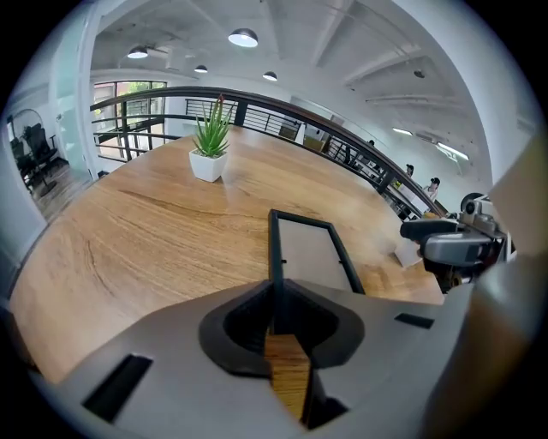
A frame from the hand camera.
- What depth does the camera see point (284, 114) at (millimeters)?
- 692 millimeters.
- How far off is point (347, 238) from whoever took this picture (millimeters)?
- 225 millimeters.
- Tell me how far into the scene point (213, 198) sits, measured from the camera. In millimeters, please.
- 184 millimeters.
